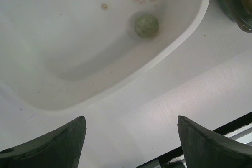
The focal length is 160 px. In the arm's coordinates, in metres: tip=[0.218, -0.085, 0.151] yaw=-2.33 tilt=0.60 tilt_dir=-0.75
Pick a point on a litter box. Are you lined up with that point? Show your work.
Litter box: at (245, 11)
Spot straight below the gripper: (132, 88)
Gap right in the picture ≈ 0.136 m
Gap up in the picture ≈ 0.105 m
Picture right, in the arm's axes = (cos(yaw), sin(yaw)) = (cos(-2.33), sin(-2.33)) = (-0.688, -0.725)
Picture up, in the arm's axes = (-sin(yaw), cos(yaw)) = (0.725, -0.688)
Move = gap right · picture right + gap up · picture up = 0.136 · (-0.688, -0.725) + 0.105 · (0.725, -0.688) = (-0.017, -0.171) m
Target = tip + move = (0.218, -0.085) + (-0.017, -0.171) = (0.201, -0.256) m
Distance to move = √((-0.017)² + (-0.171)²) = 0.172 m
Lined up (within 0.02 m)? 0.172 ≥ 0.02, so no
